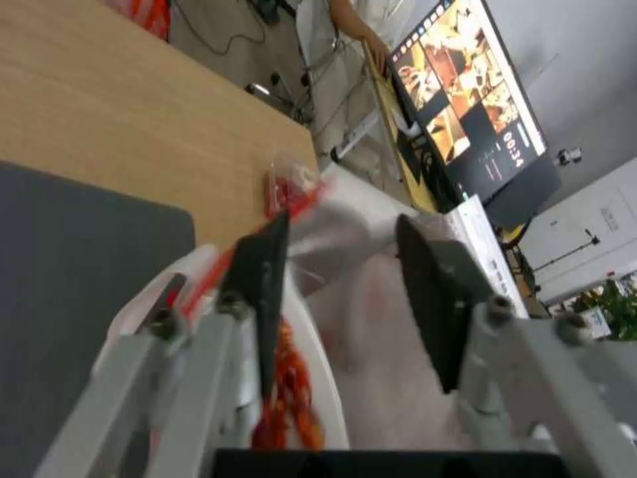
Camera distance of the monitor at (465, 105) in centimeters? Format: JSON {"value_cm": 127.9}
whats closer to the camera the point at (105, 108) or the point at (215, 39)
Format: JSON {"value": "point at (105, 108)"}
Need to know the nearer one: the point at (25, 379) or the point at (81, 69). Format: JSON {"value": "point at (25, 379)"}
